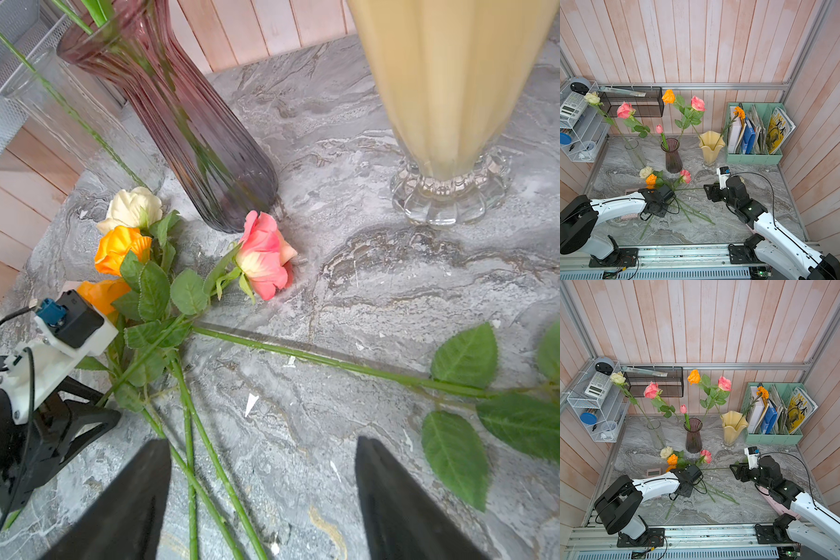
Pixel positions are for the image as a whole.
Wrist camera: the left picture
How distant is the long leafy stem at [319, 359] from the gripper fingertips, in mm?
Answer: 178
